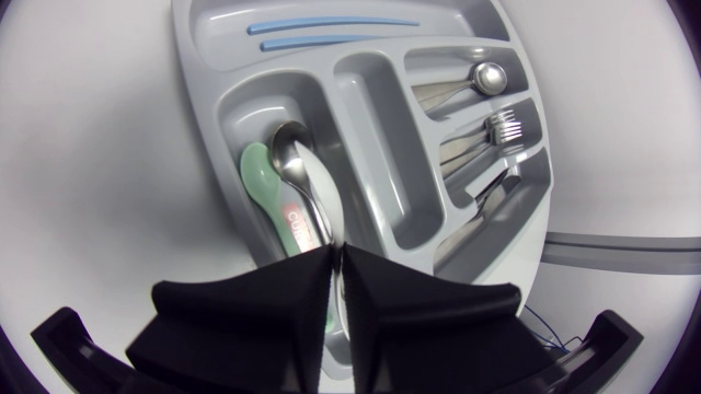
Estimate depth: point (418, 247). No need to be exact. I'd say 15 cm.
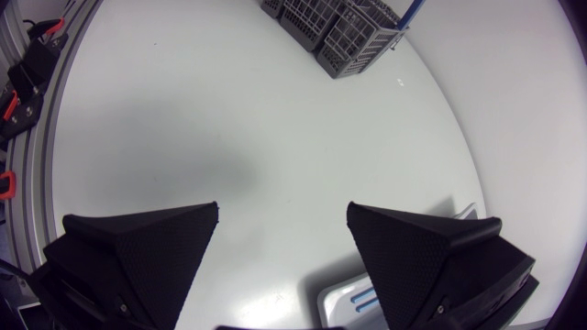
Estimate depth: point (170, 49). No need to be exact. I'd say 23 cm.
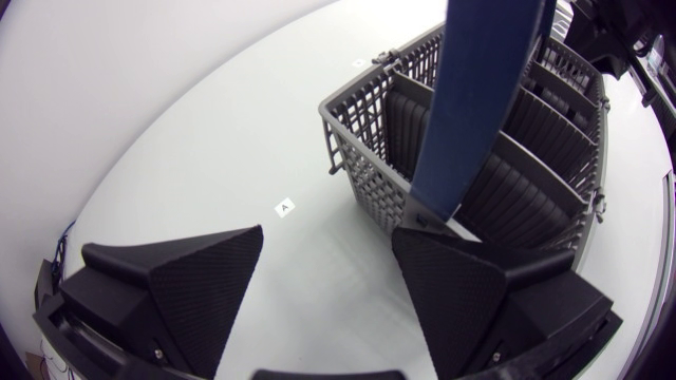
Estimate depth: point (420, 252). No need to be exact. I'd say 8 cm.
